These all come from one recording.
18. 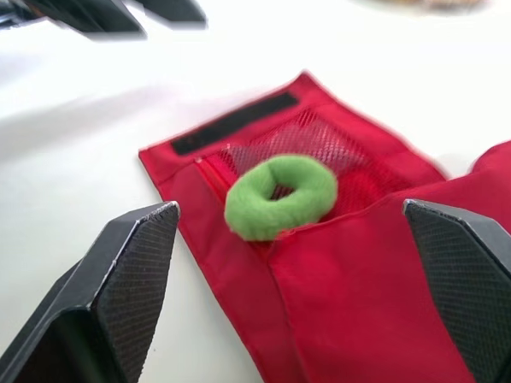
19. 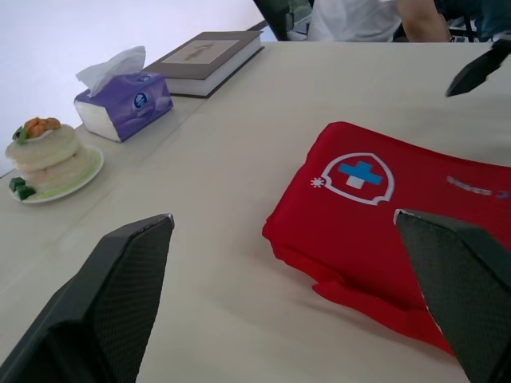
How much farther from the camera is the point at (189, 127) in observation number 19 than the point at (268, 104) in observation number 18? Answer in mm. 168 mm
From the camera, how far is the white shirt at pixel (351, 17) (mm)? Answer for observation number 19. 1007 mm
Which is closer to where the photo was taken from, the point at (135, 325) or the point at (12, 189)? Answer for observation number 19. the point at (135, 325)
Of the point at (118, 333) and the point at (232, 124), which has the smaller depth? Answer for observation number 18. the point at (118, 333)
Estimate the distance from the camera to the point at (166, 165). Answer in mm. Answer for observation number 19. 412 mm
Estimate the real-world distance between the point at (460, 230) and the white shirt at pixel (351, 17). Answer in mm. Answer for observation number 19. 1128 mm
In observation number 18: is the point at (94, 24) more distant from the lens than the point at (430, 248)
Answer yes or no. yes
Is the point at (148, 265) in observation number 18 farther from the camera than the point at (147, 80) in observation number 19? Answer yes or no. no
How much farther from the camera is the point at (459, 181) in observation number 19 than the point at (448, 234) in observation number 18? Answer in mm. 168 mm
